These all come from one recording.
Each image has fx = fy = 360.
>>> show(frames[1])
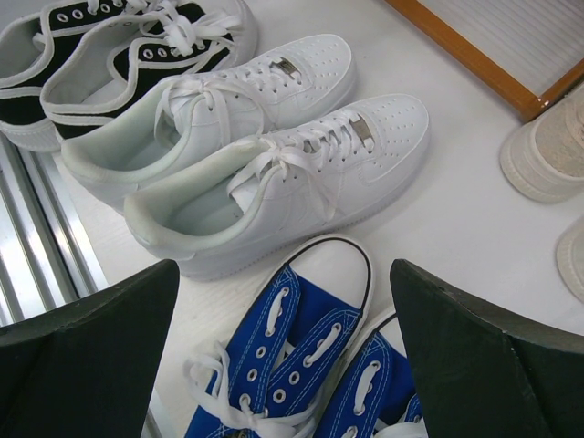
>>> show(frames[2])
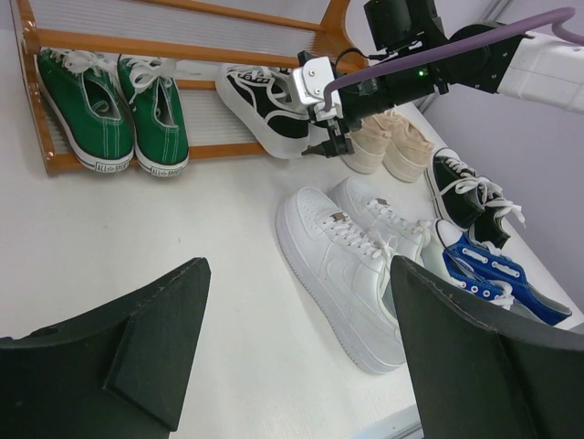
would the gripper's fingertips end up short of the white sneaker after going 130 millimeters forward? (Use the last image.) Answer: Yes
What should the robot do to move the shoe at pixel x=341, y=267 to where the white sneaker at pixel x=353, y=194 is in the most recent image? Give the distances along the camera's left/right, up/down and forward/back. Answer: Right 35 millimeters / up 99 millimeters / forward 128 millimeters
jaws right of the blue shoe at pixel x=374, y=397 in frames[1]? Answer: No
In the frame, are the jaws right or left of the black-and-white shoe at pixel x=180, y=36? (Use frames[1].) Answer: Right
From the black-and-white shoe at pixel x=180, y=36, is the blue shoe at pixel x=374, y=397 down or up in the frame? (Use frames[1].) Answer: Down
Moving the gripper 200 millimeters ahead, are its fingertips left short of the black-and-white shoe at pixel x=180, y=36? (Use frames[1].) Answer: Yes
